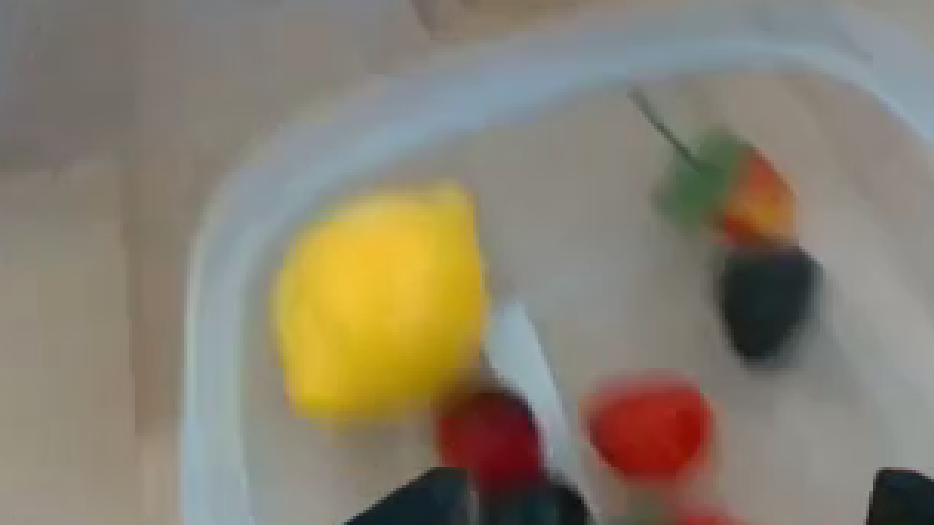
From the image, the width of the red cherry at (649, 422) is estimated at 2.5 centimetres.
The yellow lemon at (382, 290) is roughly 4.2 centimetres across.
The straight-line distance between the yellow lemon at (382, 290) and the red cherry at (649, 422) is 5.9 centimetres.
